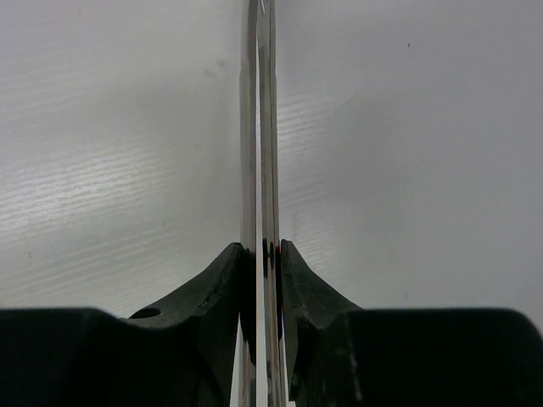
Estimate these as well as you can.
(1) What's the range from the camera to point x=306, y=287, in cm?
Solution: 9.1 centimetres
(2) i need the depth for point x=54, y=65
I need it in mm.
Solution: 163 millimetres
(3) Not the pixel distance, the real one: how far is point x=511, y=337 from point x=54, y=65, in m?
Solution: 0.202 metres
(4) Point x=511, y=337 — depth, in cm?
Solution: 3.2 centimetres
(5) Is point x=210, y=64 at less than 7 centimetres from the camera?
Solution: no
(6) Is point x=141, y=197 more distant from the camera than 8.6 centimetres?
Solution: yes
